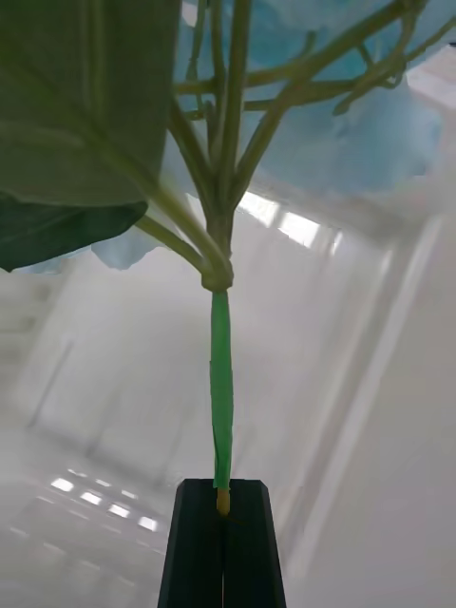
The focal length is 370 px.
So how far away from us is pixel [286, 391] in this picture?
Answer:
29.8 centimetres.
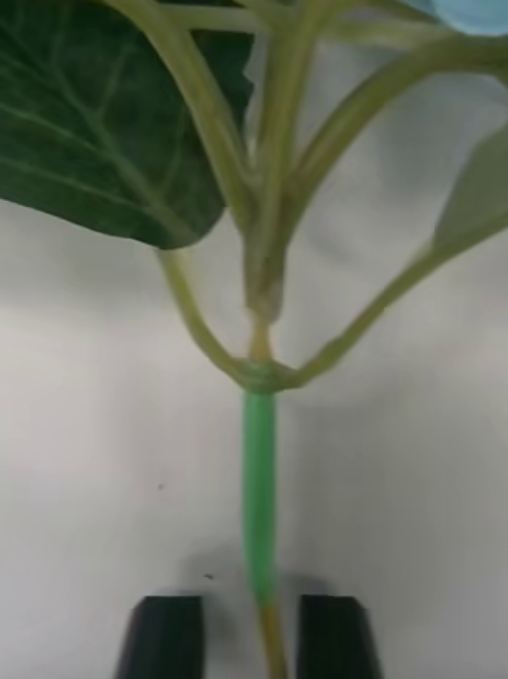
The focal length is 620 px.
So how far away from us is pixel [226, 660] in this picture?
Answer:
11.0 centimetres.
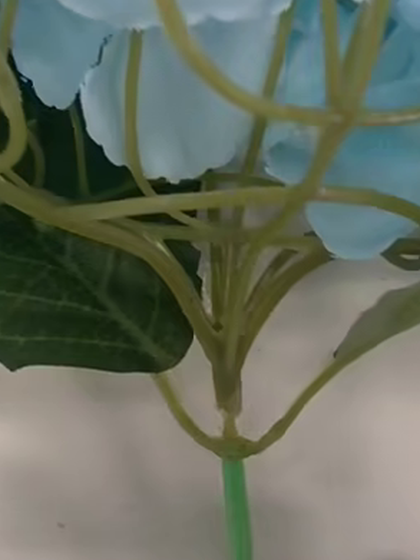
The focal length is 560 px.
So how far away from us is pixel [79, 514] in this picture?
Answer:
11.9 centimetres.
